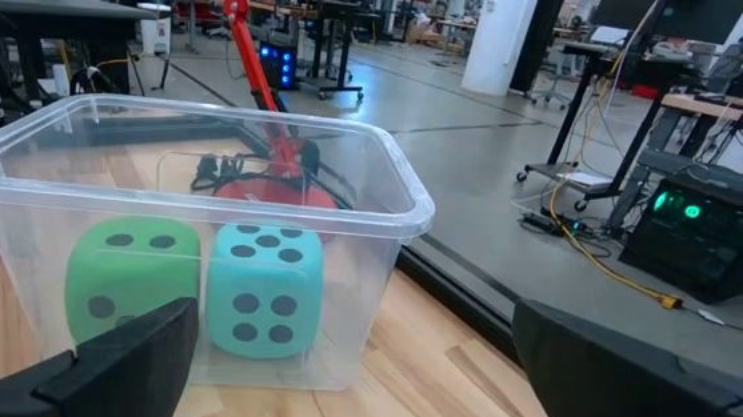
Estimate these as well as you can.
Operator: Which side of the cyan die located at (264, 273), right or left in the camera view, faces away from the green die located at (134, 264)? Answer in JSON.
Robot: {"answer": "right"}
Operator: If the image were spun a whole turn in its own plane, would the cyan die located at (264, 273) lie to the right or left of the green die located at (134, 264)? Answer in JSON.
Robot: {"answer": "right"}
